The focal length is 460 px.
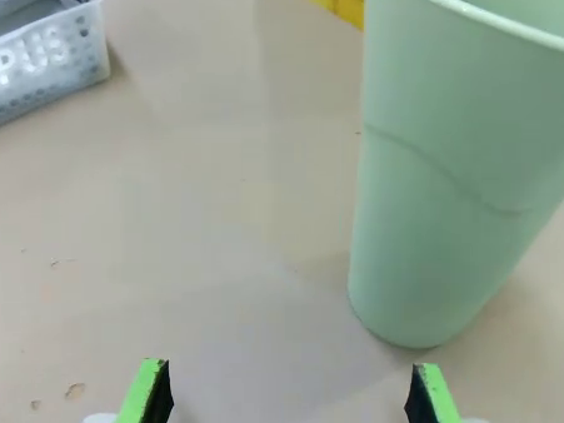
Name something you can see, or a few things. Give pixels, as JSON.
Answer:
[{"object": "pale green cup", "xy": [473, 148]}]

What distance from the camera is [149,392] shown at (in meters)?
0.12

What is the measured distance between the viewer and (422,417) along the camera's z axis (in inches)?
4.58

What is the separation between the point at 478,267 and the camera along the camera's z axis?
0.445 feet

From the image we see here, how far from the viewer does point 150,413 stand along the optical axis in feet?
0.37

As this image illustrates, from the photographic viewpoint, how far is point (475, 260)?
5.25 inches

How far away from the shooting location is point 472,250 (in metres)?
0.13
